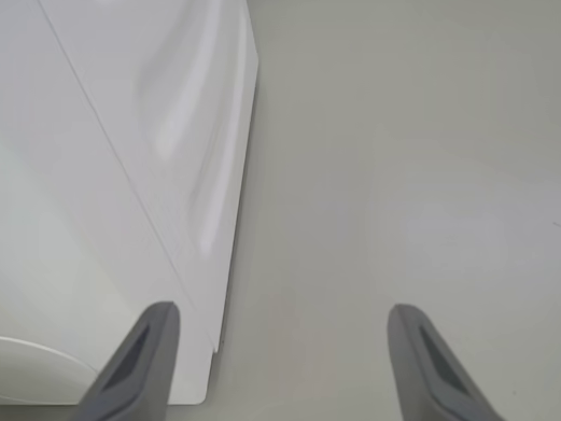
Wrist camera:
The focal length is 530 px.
Please verify whether the lens is less than 90 mm from the spot at pixel (92,242). Nope.
Depth comparison between the spot at pixel (314,228) and the spot at pixel (10,187): which is farther? spot at pixel (314,228)
Does the spot at pixel (544,134) appear closer to the camera than the spot at pixel (484,251) in this picture? Nope.
What's the depth of the spot at pixel (304,27) in this frame, in mm? Just the number. 658
From the camera's point of view, is the spot at pixel (480,248) more than 550 mm away? Nope.
